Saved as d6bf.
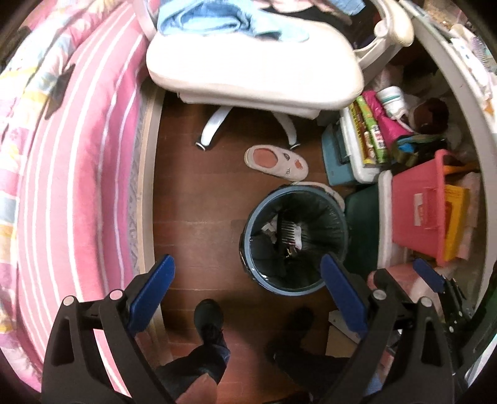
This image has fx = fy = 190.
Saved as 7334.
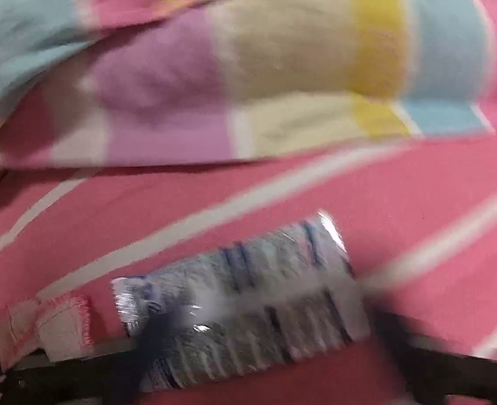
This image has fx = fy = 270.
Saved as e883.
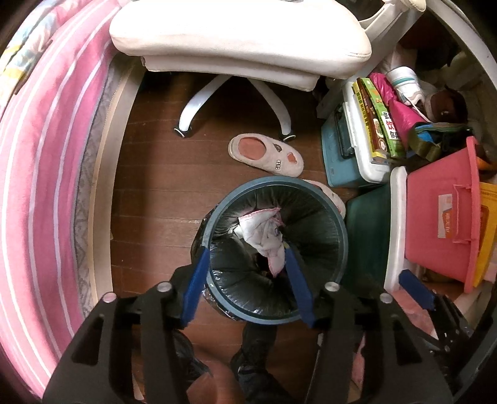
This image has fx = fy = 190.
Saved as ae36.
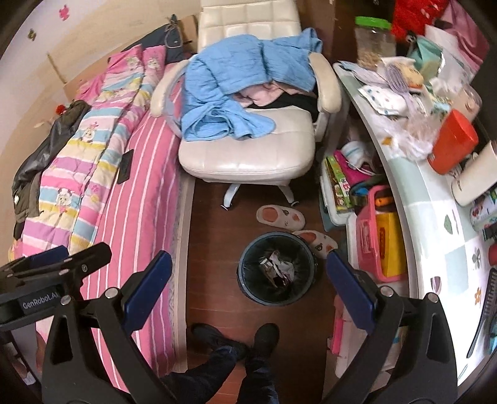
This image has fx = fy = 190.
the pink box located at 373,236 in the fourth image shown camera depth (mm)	412
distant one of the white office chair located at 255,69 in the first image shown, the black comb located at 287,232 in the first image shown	black comb
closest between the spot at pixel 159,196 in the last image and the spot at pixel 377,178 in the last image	spot at pixel 377,178 in the last image
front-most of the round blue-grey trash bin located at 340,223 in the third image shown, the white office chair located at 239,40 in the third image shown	white office chair
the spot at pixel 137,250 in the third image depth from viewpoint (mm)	556
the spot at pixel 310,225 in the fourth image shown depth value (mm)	982
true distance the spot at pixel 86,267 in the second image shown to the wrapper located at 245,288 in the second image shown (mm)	93
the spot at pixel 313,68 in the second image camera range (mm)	121
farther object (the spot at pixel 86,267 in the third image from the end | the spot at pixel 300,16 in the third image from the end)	spot at pixel 86,267 in the third image from the end
